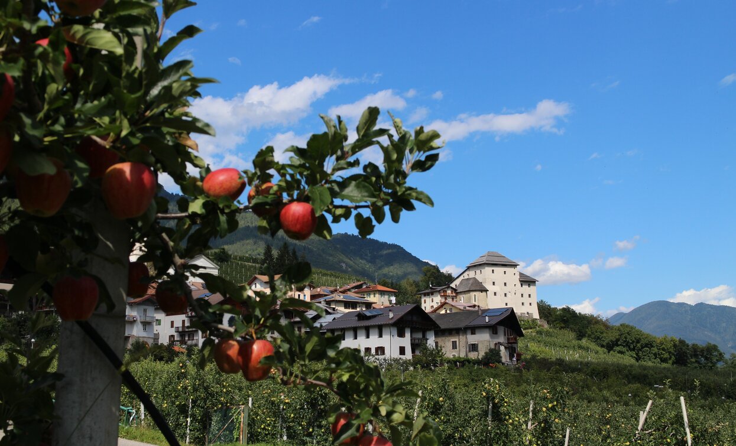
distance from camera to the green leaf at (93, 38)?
I'd say 108.6 centimetres.
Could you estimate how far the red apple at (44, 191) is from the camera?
That's 107.8 centimetres.
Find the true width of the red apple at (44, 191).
Something like 7.4 centimetres.
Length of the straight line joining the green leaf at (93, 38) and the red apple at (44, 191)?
Looks like 21.1 centimetres.
